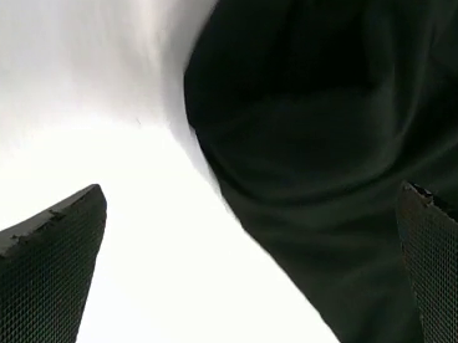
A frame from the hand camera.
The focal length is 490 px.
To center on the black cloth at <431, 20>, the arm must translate right.
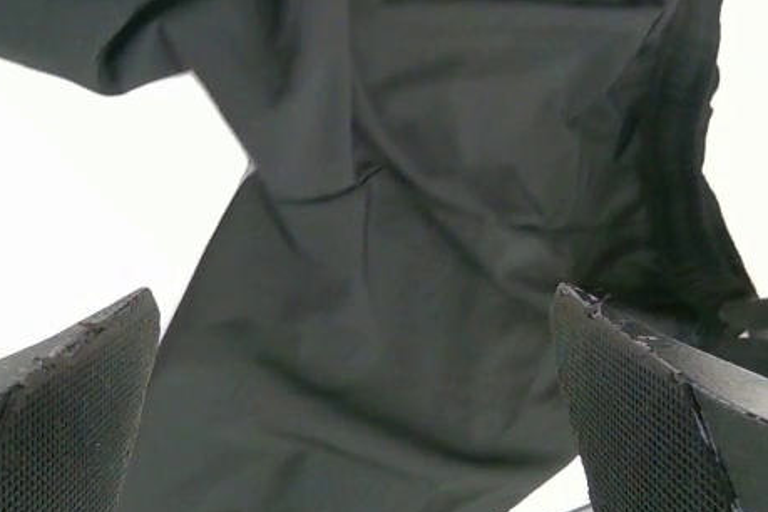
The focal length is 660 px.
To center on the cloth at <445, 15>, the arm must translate right.
